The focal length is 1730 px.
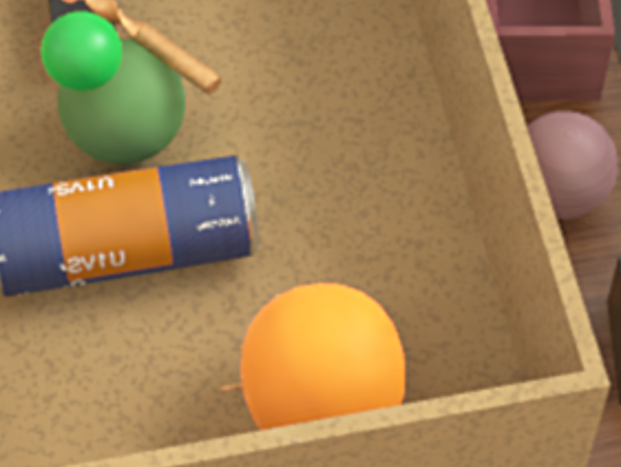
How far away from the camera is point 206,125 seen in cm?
95.8

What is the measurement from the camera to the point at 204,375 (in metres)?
0.87

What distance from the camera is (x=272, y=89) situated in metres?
0.97

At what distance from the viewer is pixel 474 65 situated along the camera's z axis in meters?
0.86

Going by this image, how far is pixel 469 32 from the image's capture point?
86.1 centimetres

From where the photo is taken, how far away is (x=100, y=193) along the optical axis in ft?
2.85

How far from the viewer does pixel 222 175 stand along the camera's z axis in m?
0.87
